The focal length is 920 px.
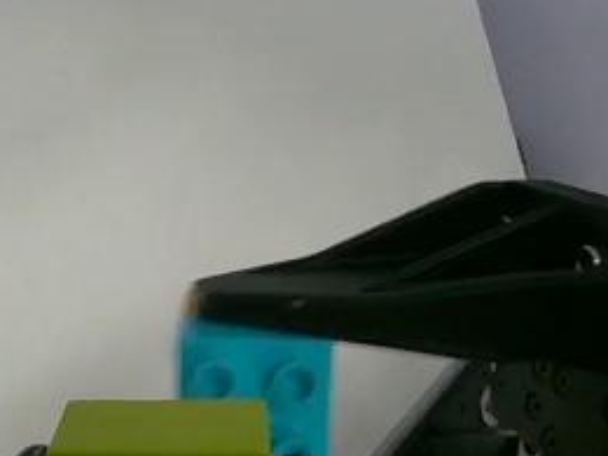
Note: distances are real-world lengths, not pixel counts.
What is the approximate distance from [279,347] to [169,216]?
0.950 ft

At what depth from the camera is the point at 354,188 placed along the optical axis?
0.58 meters

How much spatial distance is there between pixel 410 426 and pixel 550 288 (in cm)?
45.3

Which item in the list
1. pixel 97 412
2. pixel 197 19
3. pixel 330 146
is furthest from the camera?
pixel 330 146

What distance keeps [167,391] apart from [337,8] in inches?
10.68

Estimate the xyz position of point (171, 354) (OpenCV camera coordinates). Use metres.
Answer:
(-0.066, 0.063, 0.450)

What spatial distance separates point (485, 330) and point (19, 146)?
0.921 feet

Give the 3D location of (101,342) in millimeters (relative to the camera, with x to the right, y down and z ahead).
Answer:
(-94, 53, 418)

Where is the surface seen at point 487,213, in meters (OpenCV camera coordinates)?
(0.041, -0.003, 0.215)

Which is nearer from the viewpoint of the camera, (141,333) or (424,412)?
(141,333)

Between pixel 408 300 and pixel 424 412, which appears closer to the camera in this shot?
pixel 408 300

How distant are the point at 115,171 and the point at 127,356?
0.289 feet

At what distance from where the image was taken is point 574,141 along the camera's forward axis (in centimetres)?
77.7

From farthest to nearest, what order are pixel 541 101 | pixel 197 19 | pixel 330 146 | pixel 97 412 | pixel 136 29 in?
pixel 541 101
pixel 330 146
pixel 197 19
pixel 136 29
pixel 97 412

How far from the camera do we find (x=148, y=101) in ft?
1.50

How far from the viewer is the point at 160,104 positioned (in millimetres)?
464

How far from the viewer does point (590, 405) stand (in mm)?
200

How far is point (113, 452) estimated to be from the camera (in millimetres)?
122

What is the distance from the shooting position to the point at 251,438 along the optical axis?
0.423 feet

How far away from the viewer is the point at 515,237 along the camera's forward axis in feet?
0.65

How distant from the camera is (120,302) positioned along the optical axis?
429 mm

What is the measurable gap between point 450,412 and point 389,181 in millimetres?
161

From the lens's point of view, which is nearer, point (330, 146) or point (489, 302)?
point (489, 302)
